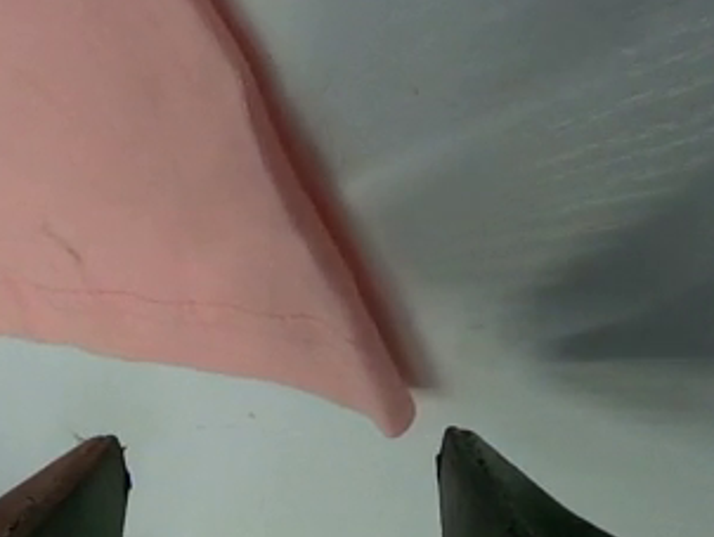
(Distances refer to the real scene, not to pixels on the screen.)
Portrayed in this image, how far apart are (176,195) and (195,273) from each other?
23 millimetres

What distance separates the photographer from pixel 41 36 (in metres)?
0.147

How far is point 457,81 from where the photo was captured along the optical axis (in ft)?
0.386

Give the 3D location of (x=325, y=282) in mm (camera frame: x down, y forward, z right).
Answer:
(3, 160, -6)

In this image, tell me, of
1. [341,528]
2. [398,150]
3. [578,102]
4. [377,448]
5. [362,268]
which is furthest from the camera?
[341,528]

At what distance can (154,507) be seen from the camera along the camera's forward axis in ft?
1.118

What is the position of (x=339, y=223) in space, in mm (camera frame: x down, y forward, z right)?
(-7, 151, -3)

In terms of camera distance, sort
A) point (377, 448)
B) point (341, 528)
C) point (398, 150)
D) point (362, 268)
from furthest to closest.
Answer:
point (341, 528), point (377, 448), point (362, 268), point (398, 150)

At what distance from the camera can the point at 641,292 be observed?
0.130 meters

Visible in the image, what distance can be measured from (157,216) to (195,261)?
12mm

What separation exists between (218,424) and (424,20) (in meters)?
0.156

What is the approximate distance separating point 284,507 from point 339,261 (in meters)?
0.132

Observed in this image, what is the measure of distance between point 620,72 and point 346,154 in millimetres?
45

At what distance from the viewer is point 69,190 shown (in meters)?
0.181

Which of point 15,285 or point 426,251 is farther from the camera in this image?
point 15,285

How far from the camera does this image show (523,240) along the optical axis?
0.436 ft

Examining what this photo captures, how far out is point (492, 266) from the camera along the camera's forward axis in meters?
0.141

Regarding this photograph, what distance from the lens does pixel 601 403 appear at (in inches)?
6.05

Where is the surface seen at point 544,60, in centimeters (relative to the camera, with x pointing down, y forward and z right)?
(-2.4, 10.9, 2.1)

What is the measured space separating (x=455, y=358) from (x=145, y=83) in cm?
6.9

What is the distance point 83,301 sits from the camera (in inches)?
8.58

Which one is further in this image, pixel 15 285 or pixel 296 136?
pixel 15 285

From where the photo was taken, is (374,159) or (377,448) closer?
(374,159)
